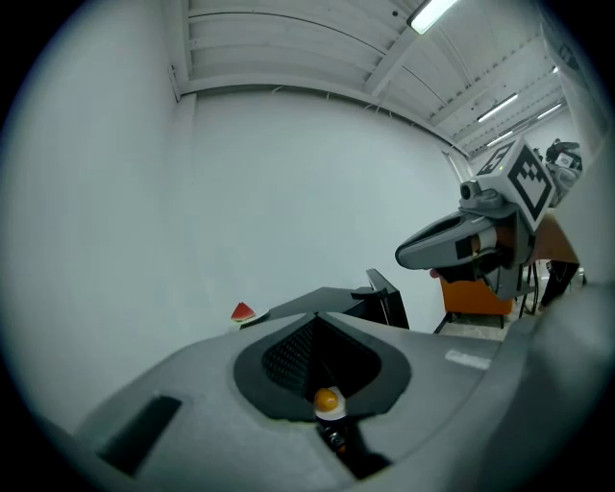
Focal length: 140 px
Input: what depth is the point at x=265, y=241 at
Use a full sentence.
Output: The distance from the camera to the point at x=265, y=241 comes out to 70.5 cm.
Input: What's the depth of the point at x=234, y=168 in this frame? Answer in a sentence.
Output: The range from the camera to the point at x=234, y=168 is 72.5 cm.
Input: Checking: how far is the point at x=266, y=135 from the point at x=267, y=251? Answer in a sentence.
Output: A straight line from the point at x=266, y=135 to the point at x=267, y=251 would be 81.2 cm long.
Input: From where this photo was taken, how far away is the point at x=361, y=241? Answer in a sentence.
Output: Measured from the camera, the point at x=361, y=241 is 89.5 cm away.
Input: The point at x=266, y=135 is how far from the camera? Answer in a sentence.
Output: The camera sees the point at x=266, y=135 at a depth of 84.4 cm.
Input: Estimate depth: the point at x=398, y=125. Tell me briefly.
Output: The camera depth at the point at x=398, y=125 is 147.9 cm.
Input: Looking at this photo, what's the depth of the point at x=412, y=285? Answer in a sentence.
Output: The distance from the camera to the point at x=412, y=285 is 100.1 cm.
